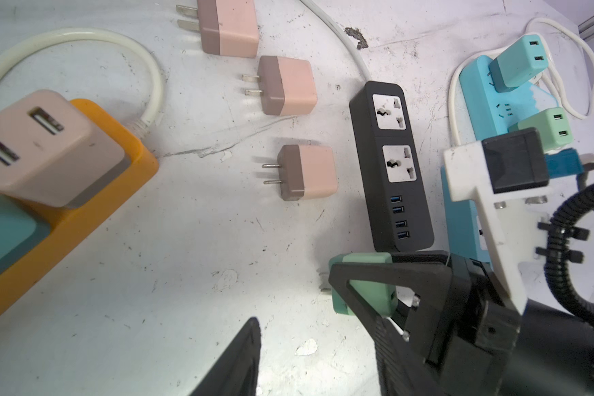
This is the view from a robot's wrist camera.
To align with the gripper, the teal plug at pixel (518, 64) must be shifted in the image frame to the left.
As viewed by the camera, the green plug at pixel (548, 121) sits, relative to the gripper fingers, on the right.
